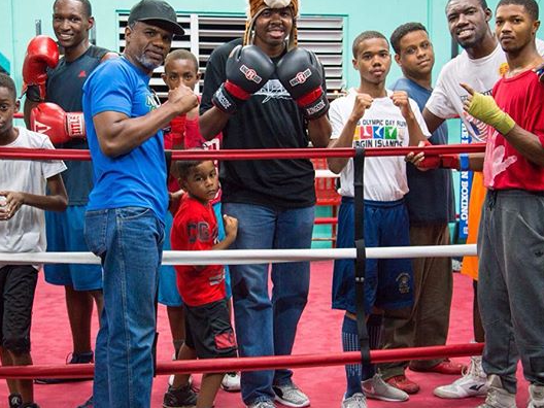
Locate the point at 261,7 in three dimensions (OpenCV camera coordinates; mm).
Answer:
(-32, -577, 2251)

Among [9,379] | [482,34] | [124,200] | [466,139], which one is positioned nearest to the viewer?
[124,200]

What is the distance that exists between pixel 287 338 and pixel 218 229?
491 mm

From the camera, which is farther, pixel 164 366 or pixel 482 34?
pixel 482 34

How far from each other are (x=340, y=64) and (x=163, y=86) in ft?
4.99

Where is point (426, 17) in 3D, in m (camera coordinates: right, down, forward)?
(1.33, -1.62, 6.65)

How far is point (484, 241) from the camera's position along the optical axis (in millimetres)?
2198

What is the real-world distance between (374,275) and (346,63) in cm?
434

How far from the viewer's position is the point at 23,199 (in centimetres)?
221

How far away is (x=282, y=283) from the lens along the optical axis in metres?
2.42

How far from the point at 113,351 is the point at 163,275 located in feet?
3.03

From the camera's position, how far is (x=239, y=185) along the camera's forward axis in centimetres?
236

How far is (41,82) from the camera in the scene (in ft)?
9.64

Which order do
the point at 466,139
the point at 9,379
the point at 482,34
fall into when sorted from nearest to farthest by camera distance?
1. the point at 9,379
2. the point at 482,34
3. the point at 466,139

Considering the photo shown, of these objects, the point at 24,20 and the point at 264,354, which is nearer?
the point at 264,354

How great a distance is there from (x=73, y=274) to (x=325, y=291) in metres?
2.24

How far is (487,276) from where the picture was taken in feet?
7.20

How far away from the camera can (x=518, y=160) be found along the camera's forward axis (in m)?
2.08

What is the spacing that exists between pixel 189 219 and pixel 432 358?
2.76 ft

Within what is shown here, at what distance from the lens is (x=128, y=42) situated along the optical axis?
6.29 feet

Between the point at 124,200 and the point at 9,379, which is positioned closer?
the point at 124,200

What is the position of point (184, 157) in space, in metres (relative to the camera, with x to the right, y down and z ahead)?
(-0.24, -0.13, 2.07)

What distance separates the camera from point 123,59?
189 cm
